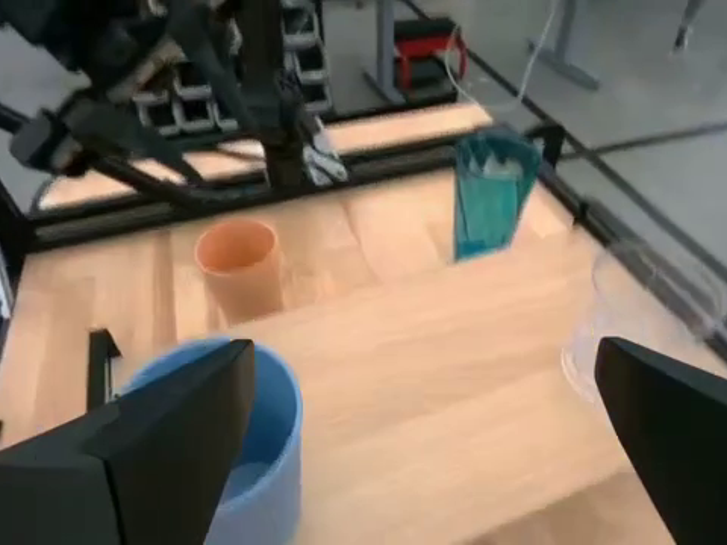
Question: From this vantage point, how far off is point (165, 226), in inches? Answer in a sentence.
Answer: Point (165, 226) is at a depth of 26.8 in.

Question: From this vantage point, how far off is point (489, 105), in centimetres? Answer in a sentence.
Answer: The range from the camera to point (489, 105) is 263.1 cm.

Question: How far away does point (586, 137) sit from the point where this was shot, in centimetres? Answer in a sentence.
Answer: From the lens, point (586, 137) is about 239.0 cm away.

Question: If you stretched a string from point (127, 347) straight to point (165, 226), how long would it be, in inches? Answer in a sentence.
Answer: The vector from point (127, 347) to point (165, 226) has a length of 8.0 in.

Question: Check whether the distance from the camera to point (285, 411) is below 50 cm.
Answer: Yes

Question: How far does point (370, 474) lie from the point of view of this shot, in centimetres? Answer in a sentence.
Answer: The estimated depth of point (370, 474) from the camera is 28.6 cm.

